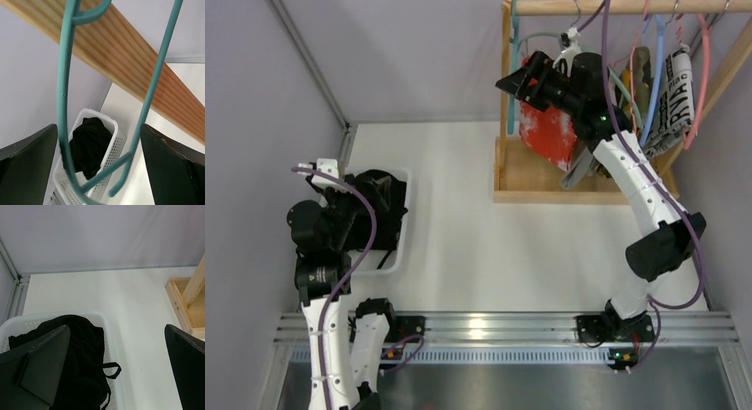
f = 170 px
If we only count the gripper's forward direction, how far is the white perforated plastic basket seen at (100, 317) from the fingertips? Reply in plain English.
The along-axis distance from the fingertips to the white perforated plastic basket seen at (100, 317) works out to 18.3 centimeters.
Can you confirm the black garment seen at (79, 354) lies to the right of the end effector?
no
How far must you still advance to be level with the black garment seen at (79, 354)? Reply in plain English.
Along where the gripper points, the separation between its tips and the black garment seen at (79, 354) is 6.5 centimeters.
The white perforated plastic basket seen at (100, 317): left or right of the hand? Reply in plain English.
Horizontally, the white perforated plastic basket seen at (100, 317) is offset from the gripper to the left.
